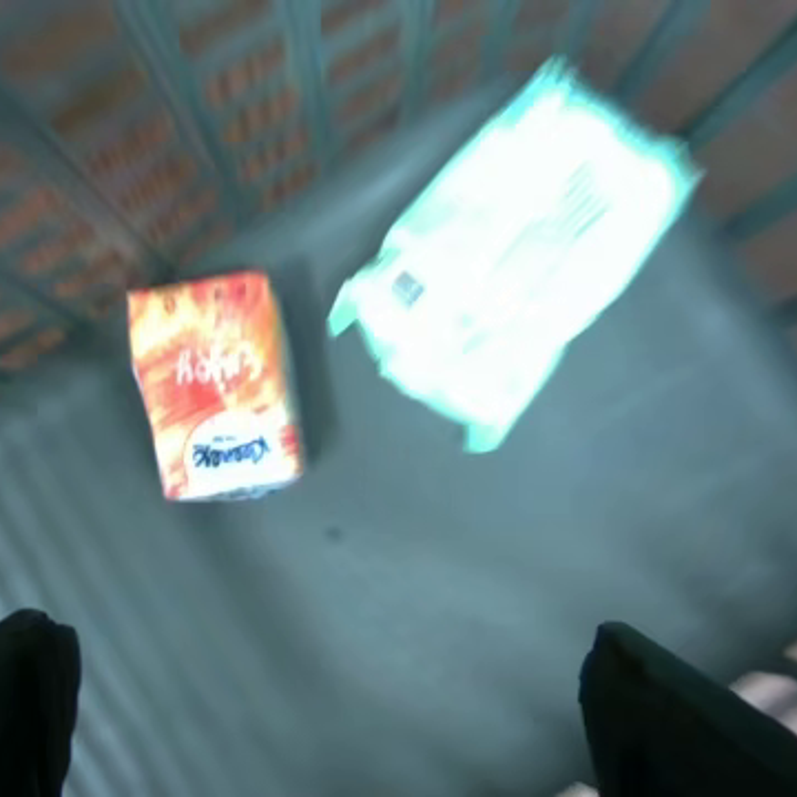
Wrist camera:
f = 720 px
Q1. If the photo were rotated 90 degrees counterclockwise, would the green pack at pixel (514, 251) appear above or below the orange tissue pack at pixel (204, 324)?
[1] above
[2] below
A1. 1

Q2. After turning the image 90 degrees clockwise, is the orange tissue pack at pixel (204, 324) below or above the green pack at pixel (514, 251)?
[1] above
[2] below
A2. 1

